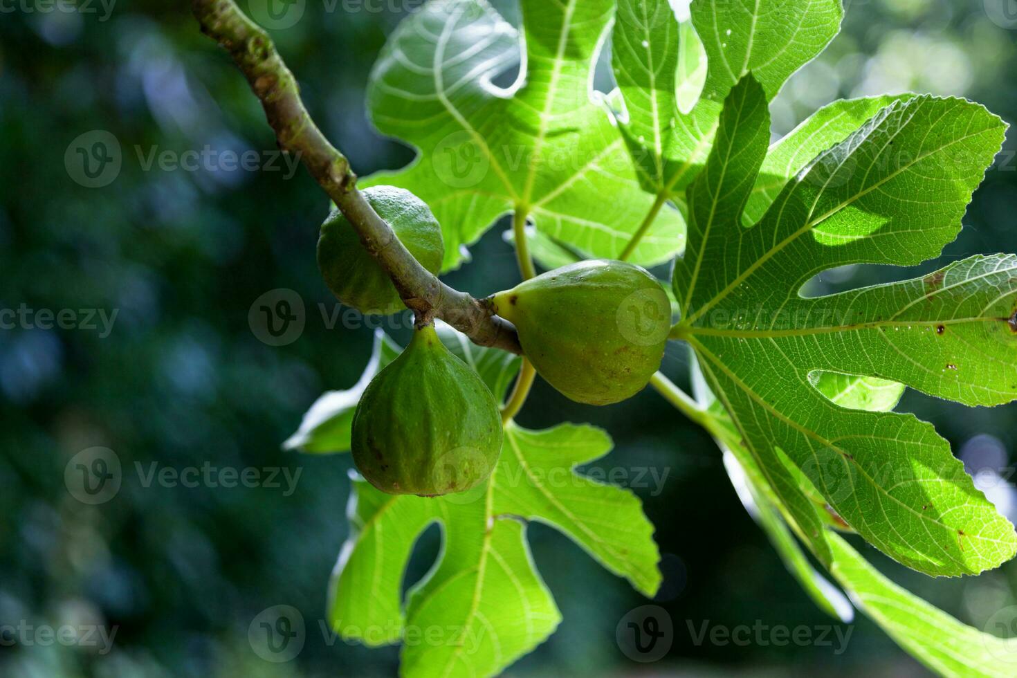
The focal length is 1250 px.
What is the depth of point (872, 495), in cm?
34.0
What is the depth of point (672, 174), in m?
0.393
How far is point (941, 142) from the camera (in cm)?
32.2
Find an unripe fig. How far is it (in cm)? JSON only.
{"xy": [590, 327], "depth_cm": 33.5}
